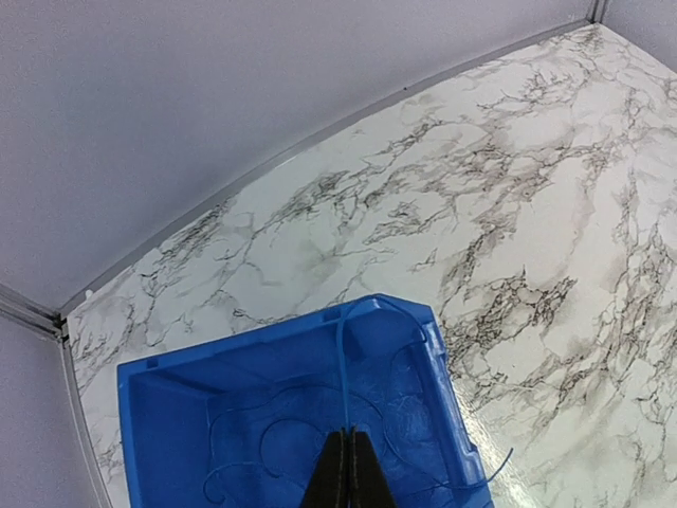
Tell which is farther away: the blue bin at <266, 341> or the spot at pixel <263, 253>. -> spot at pixel <263, 253>
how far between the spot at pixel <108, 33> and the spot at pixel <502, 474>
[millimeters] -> 514
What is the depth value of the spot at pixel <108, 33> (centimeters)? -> 22.6
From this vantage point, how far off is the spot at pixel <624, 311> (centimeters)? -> 27.6
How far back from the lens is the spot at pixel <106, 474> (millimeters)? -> 292
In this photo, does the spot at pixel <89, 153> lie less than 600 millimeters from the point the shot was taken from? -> Yes.
